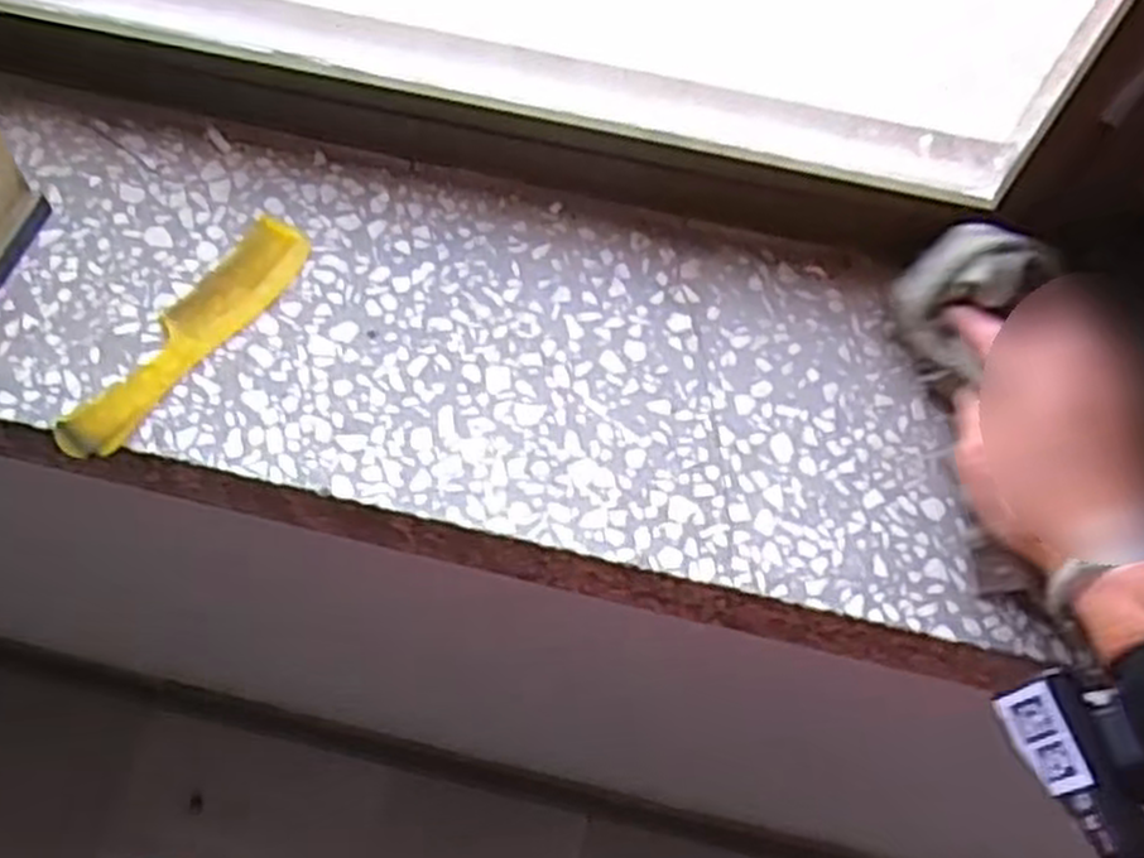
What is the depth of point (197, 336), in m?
0.479
